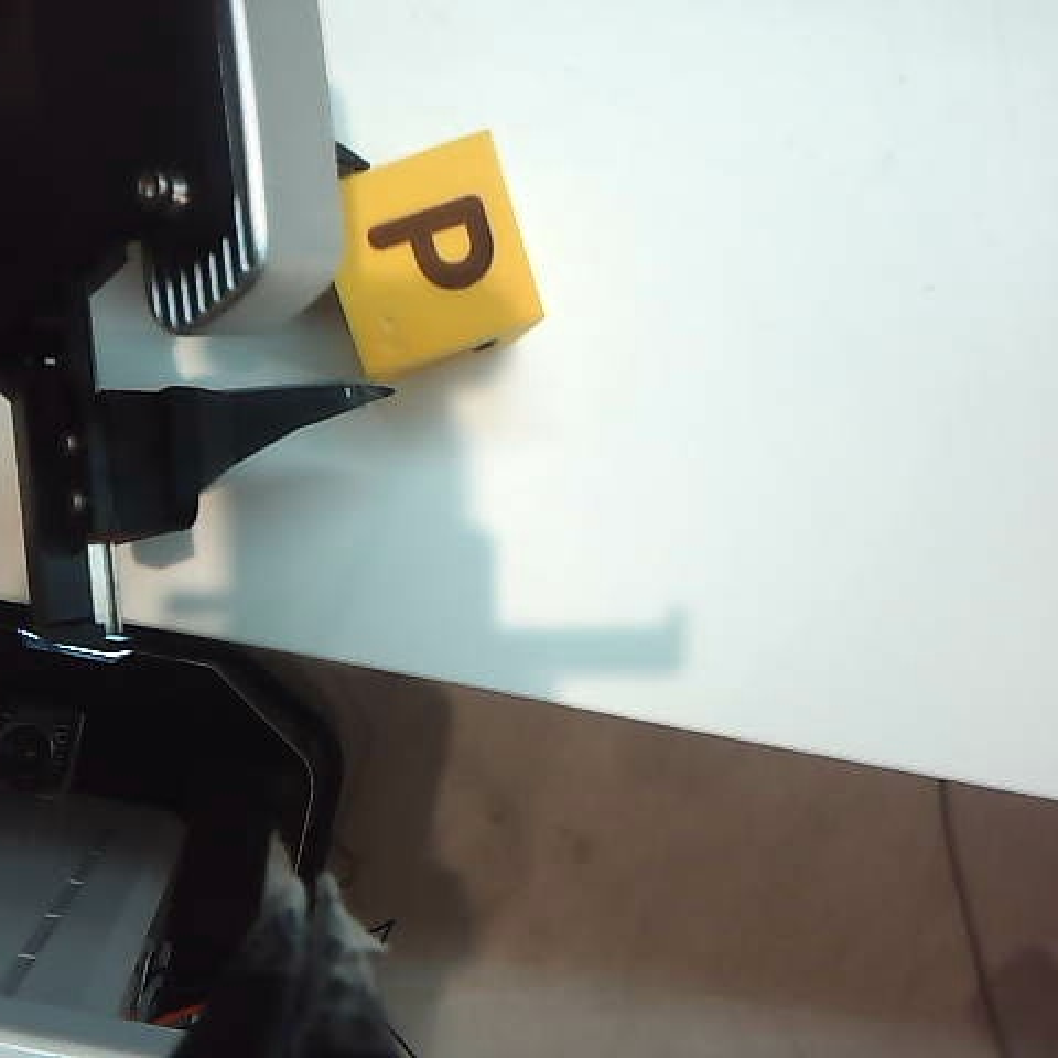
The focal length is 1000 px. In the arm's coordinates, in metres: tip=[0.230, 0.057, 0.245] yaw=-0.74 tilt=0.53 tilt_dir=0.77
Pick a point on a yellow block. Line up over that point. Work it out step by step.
Yellow block: at (435, 285)
Going straight down, the gripper lands at: (358, 629)
Offset right in the picture: about 0.021 m
Offset up in the picture: about 0.097 m
Picture right, in the arm's axes = (cos(yaw), sin(yaw)) = (cos(-0.74), sin(-0.74)) = (0.738, -0.674)
Picture up, in the arm's axes = (-sin(yaw), cos(yaw)) = (0.674, 0.738)
Move = offset right * picture right + offset up * picture up = 0.021 * (0.738, -0.674) + 0.097 * (0.674, 0.738) = (0.081, 0.057) m
Goal = tip + move = (0.230, 0.057) + (0.081, 0.057) = (0.311, 0.114) m
Distance to move = sqrt(0.081^2 + 0.057^2) = 0.099 m
Lined up to begin with (within 0.02 m)? 0.099 >= 0.02, so no
